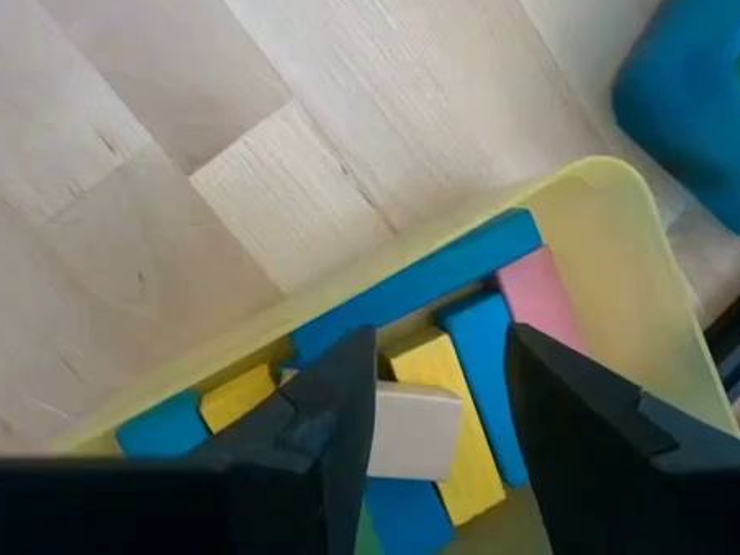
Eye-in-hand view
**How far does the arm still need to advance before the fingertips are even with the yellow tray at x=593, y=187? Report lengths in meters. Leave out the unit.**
0.061

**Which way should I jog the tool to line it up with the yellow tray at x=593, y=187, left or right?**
right

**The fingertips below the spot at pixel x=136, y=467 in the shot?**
No

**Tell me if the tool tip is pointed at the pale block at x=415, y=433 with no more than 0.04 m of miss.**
No

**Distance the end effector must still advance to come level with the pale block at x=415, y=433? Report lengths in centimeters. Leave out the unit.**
5.2

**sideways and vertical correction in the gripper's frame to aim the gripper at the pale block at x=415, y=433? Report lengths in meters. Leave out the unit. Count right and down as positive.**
[-0.004, 0.064]

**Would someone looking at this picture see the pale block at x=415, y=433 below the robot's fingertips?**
Yes

